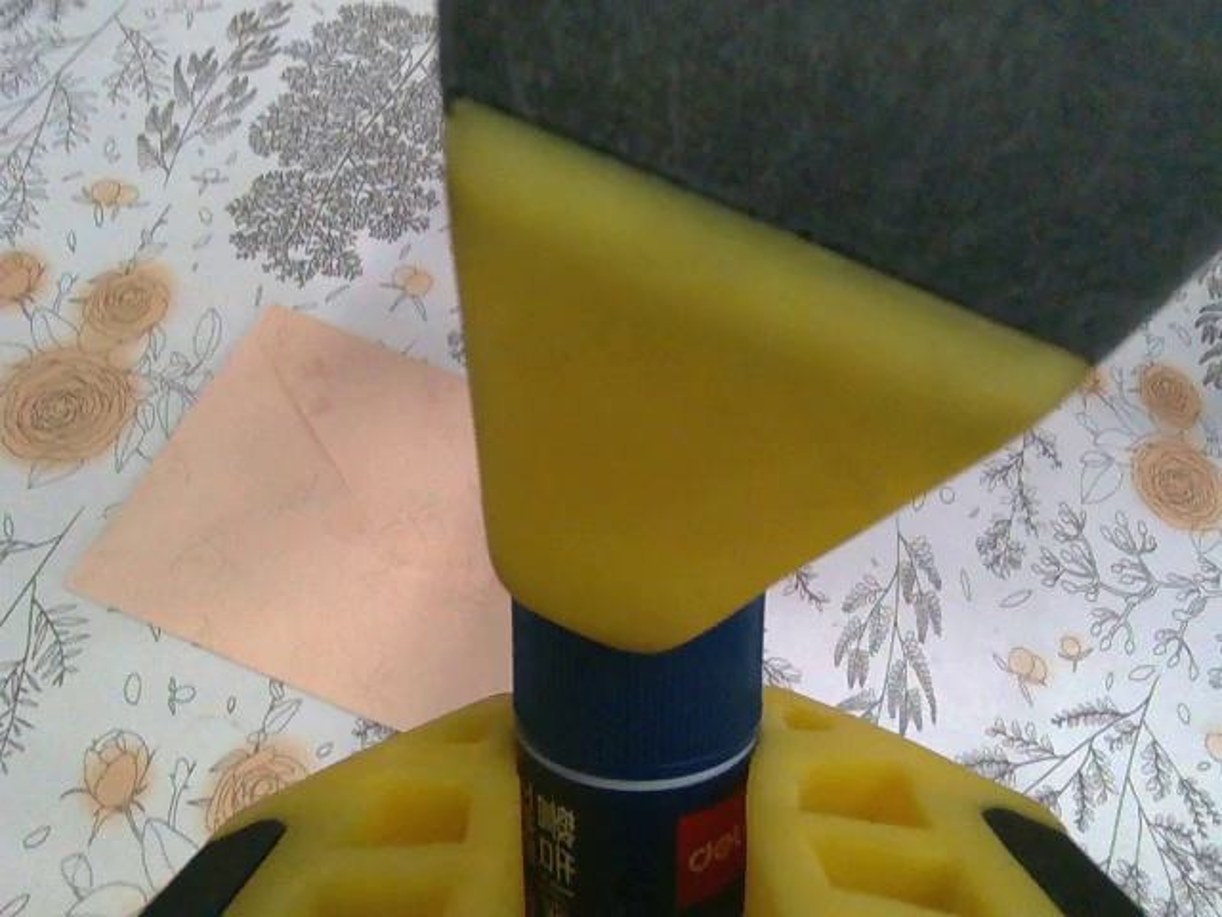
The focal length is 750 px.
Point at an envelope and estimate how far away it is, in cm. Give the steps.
Location: (287, 516)
Endpoints: (270, 675), (406, 357)
Size in the image = sqrt((406 - 270)^2 + (675 - 357)^2) = 346 px
Physical size: about 11.1 cm
Depth = focal length * physical size / size in the image = 750 * 11.1 / 346 = 24.1 cm
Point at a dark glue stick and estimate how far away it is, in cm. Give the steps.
Location: (631, 822)
Endpoints: (518, 758), (751, 758)
Size in the image = 751 - 518 = 233 px
Physical size: about 2.3 cm
Depth = focal length * physical size / size in the image = 750 * 2.3 / 233 = 7.4 cm
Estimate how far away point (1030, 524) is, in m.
0.268
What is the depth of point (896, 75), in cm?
3.0
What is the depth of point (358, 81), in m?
0.313
